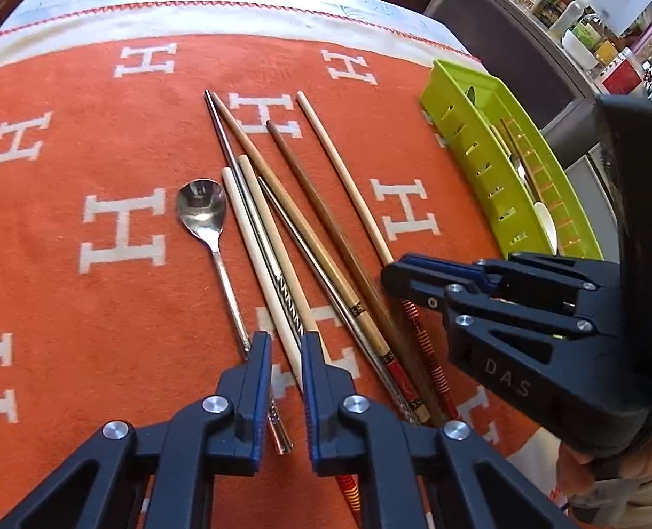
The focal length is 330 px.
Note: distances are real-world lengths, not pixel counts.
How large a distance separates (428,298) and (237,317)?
0.088 meters

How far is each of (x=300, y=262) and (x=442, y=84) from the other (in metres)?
0.201

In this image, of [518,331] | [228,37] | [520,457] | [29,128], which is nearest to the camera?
[518,331]

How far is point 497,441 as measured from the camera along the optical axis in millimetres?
171

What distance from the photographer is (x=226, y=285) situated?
14.6cm

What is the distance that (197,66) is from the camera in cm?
19.4

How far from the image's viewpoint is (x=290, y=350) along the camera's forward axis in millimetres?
145

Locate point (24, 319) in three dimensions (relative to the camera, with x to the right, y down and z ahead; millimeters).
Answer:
(-138, 28, 103)

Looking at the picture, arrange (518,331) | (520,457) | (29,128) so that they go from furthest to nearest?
(520,457), (29,128), (518,331)

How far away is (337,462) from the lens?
0.221 ft

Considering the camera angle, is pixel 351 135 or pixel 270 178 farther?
pixel 351 135

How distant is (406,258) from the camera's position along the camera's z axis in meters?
0.176

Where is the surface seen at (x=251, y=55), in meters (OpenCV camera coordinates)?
(-0.054, -0.164, 0.216)

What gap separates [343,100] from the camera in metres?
0.228

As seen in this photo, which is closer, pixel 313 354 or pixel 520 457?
pixel 313 354

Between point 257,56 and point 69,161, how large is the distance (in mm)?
163

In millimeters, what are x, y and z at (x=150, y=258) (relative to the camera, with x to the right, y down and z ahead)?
(-82, -2, 139)

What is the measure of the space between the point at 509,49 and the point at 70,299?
0.952 meters

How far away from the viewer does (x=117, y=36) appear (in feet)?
0.593

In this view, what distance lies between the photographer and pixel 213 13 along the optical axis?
228 millimetres

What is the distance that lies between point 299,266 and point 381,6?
1.452 ft

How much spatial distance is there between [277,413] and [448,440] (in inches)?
3.47

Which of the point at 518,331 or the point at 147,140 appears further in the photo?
the point at 147,140
